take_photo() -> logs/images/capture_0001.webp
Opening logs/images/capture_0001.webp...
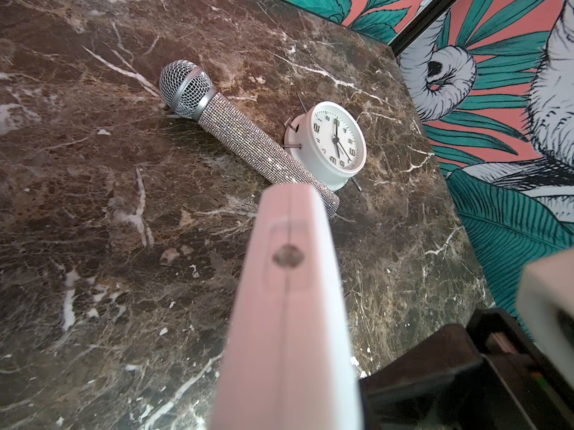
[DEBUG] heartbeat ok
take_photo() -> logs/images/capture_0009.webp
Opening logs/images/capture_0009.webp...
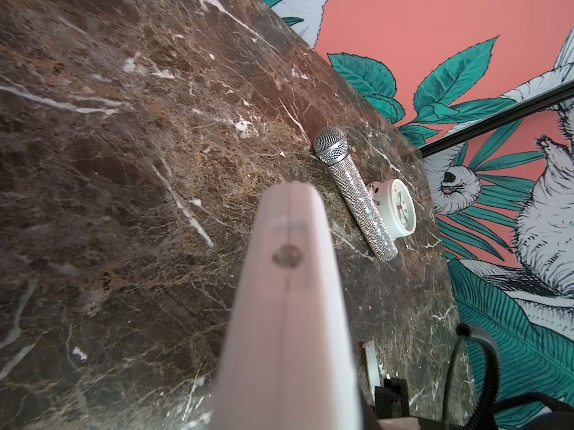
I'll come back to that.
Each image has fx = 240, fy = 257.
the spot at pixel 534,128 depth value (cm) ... 65.9
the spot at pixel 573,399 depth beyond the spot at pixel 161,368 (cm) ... 35.3
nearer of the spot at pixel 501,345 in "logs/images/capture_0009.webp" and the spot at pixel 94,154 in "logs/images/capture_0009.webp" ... spot at pixel 94,154 in "logs/images/capture_0009.webp"
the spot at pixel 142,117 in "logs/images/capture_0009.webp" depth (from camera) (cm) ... 21.7
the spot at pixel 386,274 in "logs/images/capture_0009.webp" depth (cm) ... 44.5
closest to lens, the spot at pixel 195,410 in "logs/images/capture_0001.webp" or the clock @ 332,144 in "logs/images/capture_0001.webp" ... spot at pixel 195,410 in "logs/images/capture_0001.webp"
